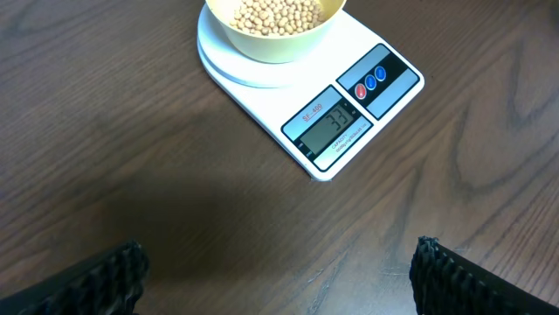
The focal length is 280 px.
the spot at <531, 39> depth value (inches) = 12
the spot at <265, 54> observed depth (inches) = 9
the spot at <27, 120> observed depth (inches) = 11
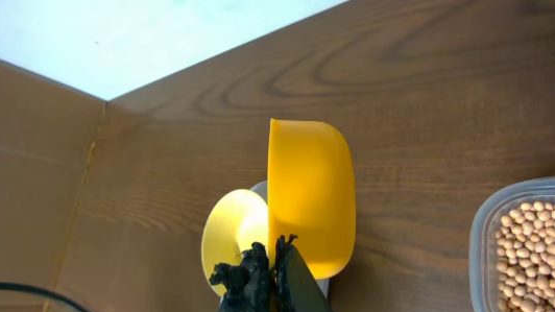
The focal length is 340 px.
the spot at <522, 52> depth value (inches) = 12
the spot at <177, 211> observed depth (inches) = 24
the spot at <466, 97> observed depth (inches) = 13
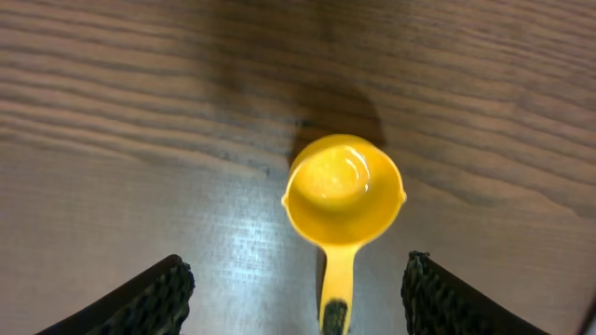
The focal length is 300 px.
the spot at <128, 56> depth value (inches) = 7
the spot at <567, 85> observed depth (inches) = 8
the spot at <532, 167> observed depth (inches) = 8
